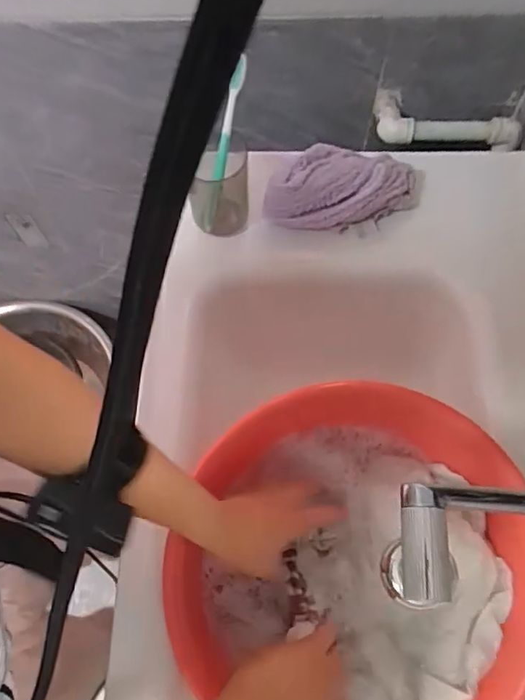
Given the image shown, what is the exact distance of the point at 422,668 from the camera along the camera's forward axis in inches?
18.84

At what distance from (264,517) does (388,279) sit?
35.2 centimetres

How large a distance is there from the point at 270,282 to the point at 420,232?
0.708ft

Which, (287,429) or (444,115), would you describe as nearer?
(287,429)

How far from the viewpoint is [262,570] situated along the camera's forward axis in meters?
0.453

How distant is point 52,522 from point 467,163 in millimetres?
688

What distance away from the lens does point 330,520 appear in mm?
514

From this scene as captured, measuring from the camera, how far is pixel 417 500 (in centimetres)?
31.2

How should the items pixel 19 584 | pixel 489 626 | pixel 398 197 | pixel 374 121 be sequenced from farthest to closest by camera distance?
pixel 374 121, pixel 398 197, pixel 489 626, pixel 19 584

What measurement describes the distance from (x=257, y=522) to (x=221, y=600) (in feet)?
0.442

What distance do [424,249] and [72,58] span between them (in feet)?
2.029

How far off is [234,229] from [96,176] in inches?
19.27

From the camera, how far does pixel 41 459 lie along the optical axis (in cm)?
33.6

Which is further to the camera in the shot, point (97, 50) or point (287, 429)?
point (97, 50)

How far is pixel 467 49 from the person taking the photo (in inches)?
31.16

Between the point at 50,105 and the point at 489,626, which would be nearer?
the point at 489,626

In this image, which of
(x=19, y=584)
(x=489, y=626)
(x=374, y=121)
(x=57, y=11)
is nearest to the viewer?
(x=19, y=584)

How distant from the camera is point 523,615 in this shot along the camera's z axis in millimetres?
474

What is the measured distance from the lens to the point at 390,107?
2.804ft

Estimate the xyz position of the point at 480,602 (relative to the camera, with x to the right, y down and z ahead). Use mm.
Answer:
(214, 249, 489)

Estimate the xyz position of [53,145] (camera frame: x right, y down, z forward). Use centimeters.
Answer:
(-38.2, -36.8, 94.9)

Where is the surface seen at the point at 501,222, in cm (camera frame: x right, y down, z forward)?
(31.6, -16.6, 70.6)

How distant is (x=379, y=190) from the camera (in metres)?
0.628
